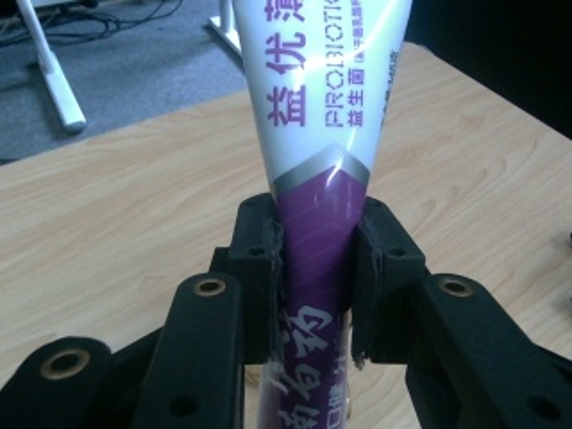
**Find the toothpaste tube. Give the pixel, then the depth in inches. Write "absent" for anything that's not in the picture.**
(320, 134), 3.3 inches

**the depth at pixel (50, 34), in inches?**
~64.7 inches

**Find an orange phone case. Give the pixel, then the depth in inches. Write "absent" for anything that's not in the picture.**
absent

